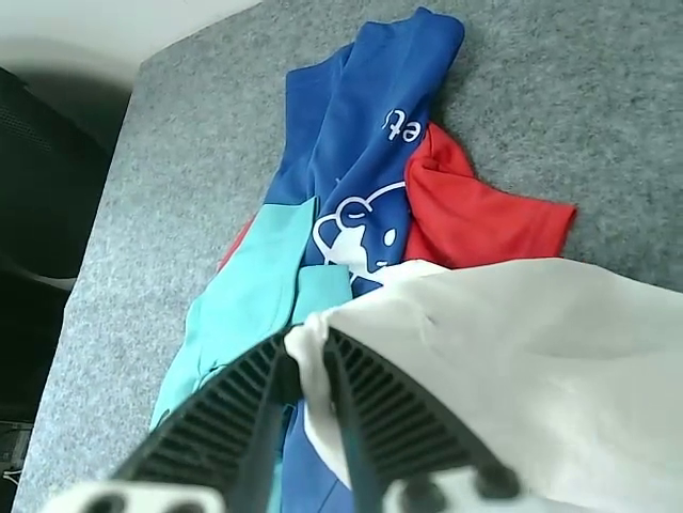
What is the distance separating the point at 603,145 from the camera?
270 mm

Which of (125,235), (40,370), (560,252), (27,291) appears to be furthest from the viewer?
(40,370)

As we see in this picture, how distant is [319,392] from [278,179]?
0.26 metres

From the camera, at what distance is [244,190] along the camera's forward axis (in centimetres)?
40.7

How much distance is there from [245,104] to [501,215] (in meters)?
0.28

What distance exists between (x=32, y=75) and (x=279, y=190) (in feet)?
1.56

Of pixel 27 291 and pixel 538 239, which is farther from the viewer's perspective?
pixel 27 291

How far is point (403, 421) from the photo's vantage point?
0.306 ft

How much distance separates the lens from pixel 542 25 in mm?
318

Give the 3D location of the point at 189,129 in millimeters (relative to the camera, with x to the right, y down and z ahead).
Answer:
(-149, -127, 480)

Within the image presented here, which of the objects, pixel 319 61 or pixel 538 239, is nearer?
pixel 538 239

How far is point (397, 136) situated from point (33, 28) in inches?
19.37

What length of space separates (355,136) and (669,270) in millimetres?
196

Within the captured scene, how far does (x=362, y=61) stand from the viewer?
348 millimetres

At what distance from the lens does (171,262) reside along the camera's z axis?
16.60 inches

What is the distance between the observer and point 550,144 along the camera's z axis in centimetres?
28.6

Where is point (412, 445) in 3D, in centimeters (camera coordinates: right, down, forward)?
(1.3, 3.4, 8.7)

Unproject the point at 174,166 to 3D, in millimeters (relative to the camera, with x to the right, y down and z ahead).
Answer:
(-161, -89, 471)

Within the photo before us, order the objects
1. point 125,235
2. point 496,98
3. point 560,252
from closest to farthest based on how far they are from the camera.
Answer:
1. point 560,252
2. point 496,98
3. point 125,235

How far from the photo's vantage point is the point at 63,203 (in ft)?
1.99

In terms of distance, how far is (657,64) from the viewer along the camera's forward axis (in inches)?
10.63

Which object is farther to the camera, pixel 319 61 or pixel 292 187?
pixel 319 61

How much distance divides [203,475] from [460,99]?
30.5 centimetres
